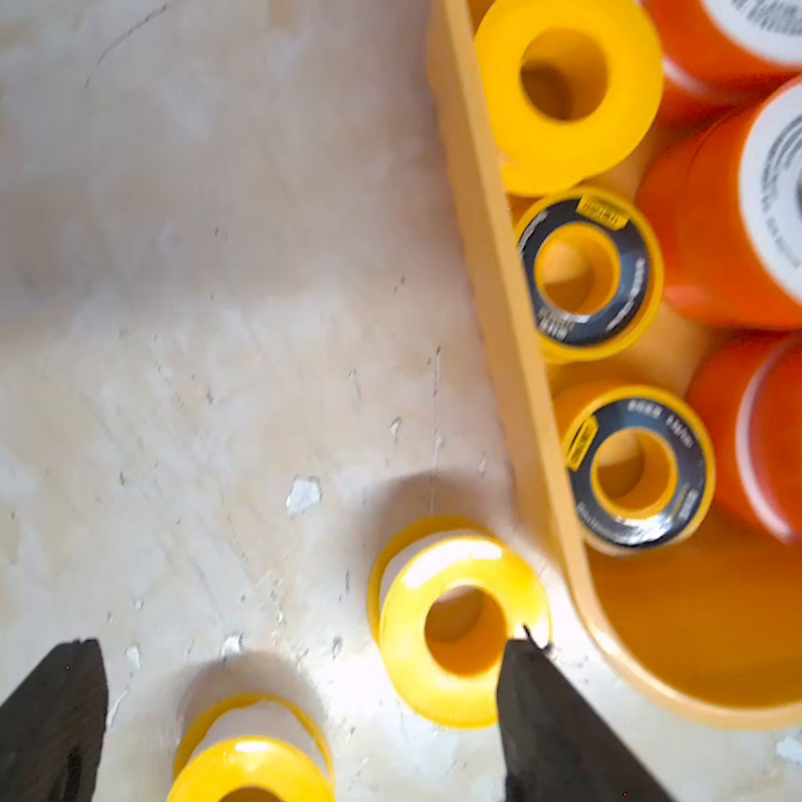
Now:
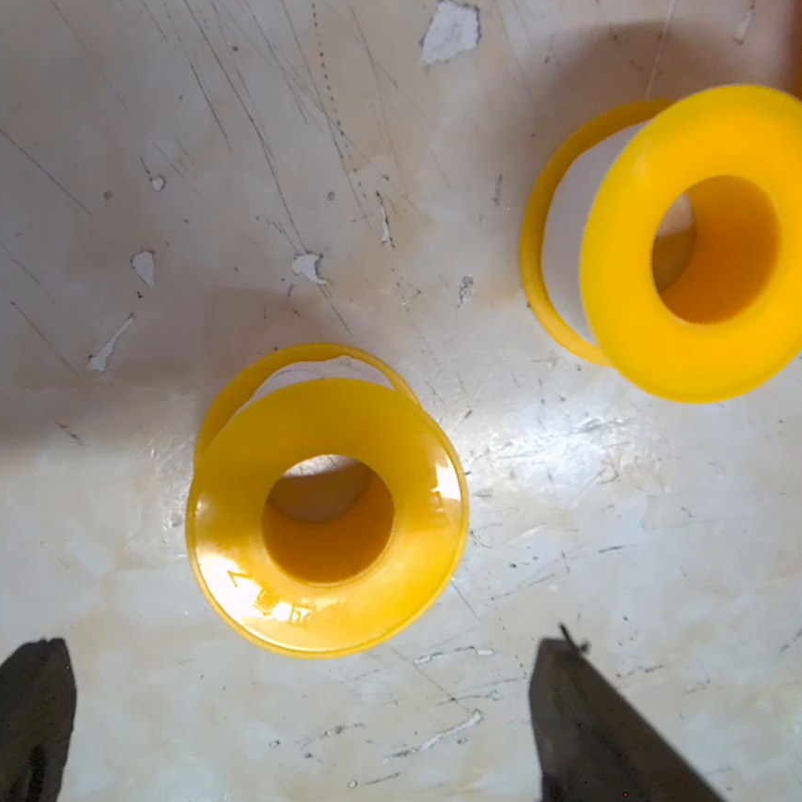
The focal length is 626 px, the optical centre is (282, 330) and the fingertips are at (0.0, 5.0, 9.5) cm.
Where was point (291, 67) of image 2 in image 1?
[212, 528]
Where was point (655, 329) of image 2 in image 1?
[435, 685]
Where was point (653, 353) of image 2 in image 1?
[435, 699]
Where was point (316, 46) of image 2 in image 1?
[225, 514]
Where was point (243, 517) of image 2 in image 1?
out of view
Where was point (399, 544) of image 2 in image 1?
out of view
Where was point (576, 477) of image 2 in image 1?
[437, 770]
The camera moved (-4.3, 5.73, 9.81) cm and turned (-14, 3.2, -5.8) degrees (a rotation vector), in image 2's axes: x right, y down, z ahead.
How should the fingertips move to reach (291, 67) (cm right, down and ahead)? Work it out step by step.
Match in image 1: (212, 528)
Lens distortion: small, but non-square pixels can throw off triangulation
Depth ≈ 12.9 cm
Right of the camera ≈ 0.2 cm
Down from the camera ≈ -5.1 cm
From the fingertips = (right, down, depth) − fingertips = (0.2, -5.1, 12.9) − (0.0, 5.0, 9.5) = (0.2, -10.1, 3.4) cm
Is that point where the fingertips would close? no
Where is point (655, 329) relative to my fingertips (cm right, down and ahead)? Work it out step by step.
Match in image 1: (435, 685)
Lens distortion: small
Without the rotation = (435, 685) rotated by (14, -3.2, 5.8) degrees = (360, 512)
Disparity in x = 360 − 655 = -295 px
Pixels from centre = 360 − 282 = 78 px
Depth = (focal length × move right − pixels from centre × move ahead) / disparity = (626 × (-4.3) − 78 × 9.81) / (-295) = (-2691.8 − 765.18) / (-295) = -3456.98 / (-295) = 11.7 cm
Right of the camera = (x − centre x) × depth / focal length = (655 − 282) × 11.7 / 626 = 7.0 cm
Down from the camera = (y − centre y) × depth / focal length = (329 − 330) × 11.7 / 626 = 0.0 cm
From the fingertips = (right, down, depth) − fingertips = (7.0, 0.0, 11.7) − (0.0, 5.0, 9.5) = (7.0, -5.0, 2.2) cm
Is that point where the fingertips would close? no
